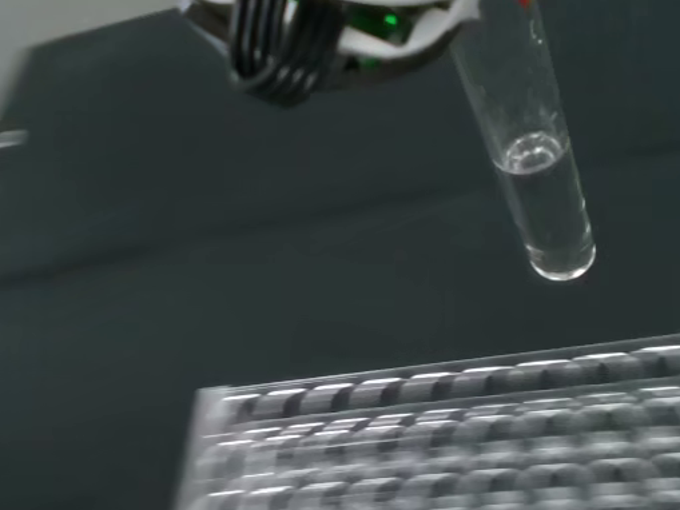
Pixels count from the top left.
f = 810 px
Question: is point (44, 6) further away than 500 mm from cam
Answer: Yes

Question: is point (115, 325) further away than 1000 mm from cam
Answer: No

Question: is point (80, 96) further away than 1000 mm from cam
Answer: No

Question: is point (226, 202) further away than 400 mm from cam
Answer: Yes

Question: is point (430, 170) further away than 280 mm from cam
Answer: Yes

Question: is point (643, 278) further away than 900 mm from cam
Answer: No

